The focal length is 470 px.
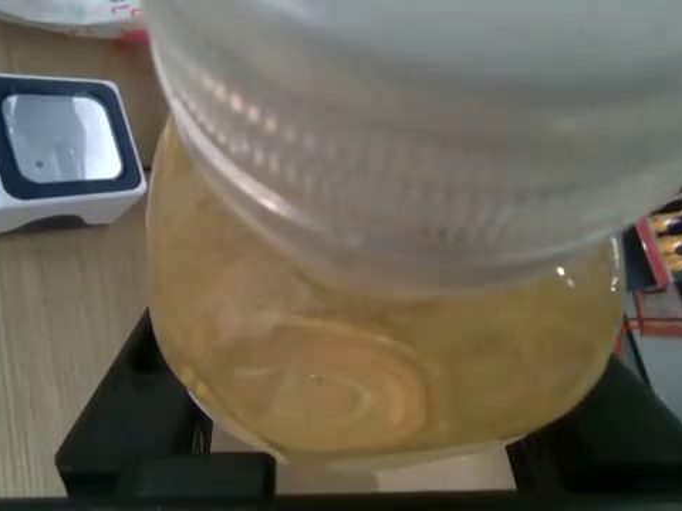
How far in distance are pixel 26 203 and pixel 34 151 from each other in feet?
0.12

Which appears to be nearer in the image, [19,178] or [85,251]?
[19,178]

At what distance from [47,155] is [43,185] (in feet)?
0.07

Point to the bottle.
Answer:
(374, 270)

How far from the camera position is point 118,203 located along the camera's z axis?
0.33 meters

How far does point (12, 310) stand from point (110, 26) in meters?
0.24

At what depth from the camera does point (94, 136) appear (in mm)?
314

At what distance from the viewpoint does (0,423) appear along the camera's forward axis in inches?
10.83

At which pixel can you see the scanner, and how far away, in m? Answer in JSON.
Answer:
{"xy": [36, 149], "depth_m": 0.284}

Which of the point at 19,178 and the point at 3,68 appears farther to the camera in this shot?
the point at 3,68

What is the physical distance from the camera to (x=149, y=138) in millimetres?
424

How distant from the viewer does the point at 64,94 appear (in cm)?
30.6

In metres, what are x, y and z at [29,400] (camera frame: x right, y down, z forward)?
(-0.207, 0.097, 0.291)

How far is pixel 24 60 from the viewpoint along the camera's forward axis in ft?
1.16

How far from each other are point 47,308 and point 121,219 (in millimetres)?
99

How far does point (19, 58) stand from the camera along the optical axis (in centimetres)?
35.1

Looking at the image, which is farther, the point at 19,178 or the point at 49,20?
the point at 49,20

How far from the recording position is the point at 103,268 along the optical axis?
1.173 ft

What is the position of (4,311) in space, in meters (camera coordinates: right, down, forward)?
(-0.227, 0.038, 0.294)
